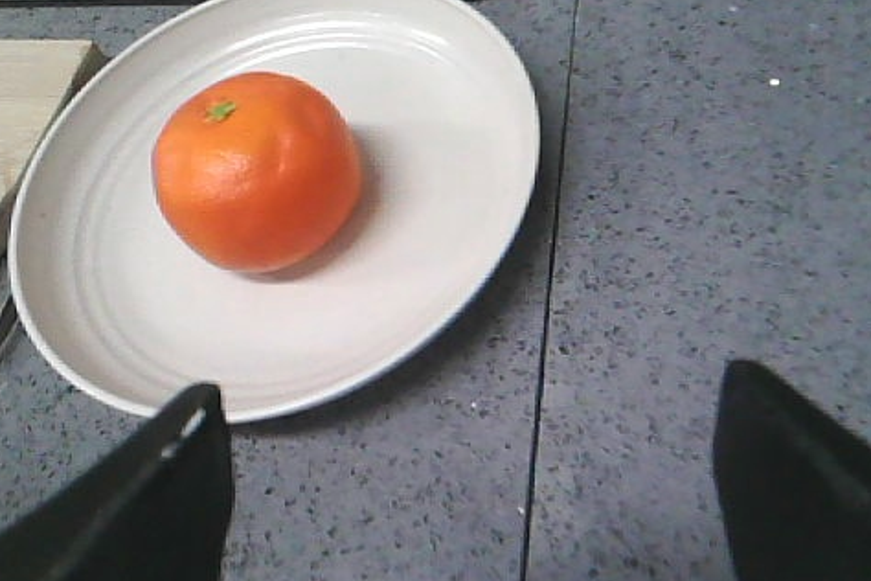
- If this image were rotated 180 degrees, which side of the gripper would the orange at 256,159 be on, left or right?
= right
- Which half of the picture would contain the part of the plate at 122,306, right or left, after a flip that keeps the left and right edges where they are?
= left
